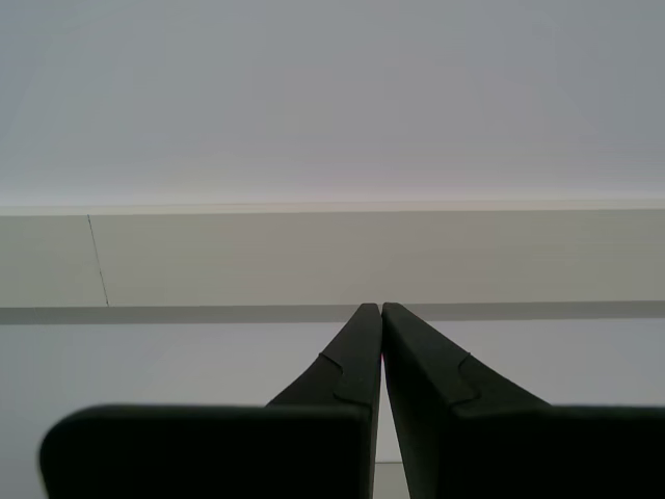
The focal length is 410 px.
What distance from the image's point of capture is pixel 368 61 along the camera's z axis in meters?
0.41

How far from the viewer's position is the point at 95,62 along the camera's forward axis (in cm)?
40.1

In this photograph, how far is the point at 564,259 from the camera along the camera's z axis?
46.5cm

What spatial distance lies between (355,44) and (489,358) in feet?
1.33

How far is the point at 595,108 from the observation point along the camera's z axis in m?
0.42

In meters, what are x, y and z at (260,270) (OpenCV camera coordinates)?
(-0.085, 0.023, 0.464)

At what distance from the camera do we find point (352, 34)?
1.302ft

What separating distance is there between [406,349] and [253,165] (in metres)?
0.39

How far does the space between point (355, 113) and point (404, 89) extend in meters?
0.06

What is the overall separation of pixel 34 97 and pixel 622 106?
61.1 cm

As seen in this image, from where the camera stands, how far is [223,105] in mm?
417

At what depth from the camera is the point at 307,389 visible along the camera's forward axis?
0.200 feet

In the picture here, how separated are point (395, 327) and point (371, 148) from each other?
37.2 cm

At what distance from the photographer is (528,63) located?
0.41 m

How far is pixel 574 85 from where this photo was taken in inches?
16.41

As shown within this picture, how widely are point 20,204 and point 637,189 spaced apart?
695 millimetres

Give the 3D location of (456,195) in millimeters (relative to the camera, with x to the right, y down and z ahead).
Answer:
(137, -61, 455)

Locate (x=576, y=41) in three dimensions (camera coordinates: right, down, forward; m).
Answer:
(0.242, -0.210, 0.403)
